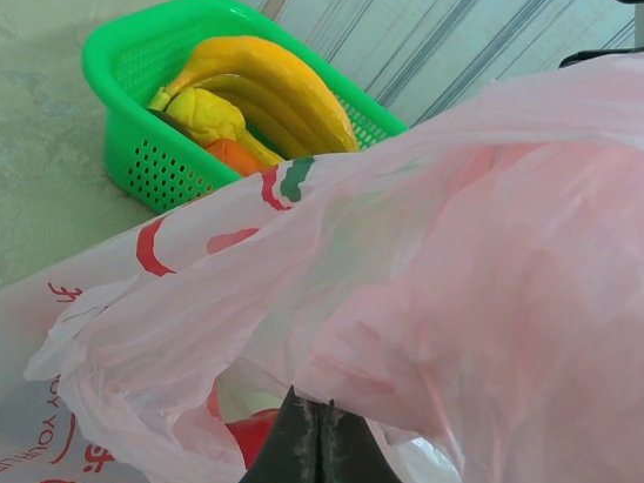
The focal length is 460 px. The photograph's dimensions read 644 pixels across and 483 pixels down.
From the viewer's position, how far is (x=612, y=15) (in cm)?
59.0

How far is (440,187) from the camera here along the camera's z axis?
0.104 meters

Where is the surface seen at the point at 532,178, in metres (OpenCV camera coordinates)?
(0.046, -0.014, 0.100)

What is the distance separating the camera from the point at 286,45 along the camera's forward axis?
0.472 m

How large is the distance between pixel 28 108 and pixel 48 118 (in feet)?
0.050

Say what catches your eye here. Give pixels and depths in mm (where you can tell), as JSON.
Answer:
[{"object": "red fruit", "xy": [252, 431]}, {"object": "orange ball", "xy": [239, 158], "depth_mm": 343}]

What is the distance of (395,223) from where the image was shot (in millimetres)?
104

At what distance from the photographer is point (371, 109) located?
19.36 inches

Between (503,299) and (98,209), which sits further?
(98,209)

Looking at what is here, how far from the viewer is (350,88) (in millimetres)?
486

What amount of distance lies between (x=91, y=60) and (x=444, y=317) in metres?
0.281

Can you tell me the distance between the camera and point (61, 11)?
446 mm

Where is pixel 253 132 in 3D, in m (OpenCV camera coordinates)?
(-0.074, -0.118, 0.490)

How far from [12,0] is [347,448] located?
522 mm

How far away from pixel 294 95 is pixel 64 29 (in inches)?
9.27

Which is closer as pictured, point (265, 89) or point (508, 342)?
point (508, 342)

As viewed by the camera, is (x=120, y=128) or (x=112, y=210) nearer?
(x=120, y=128)

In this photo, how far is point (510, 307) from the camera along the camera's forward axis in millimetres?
94
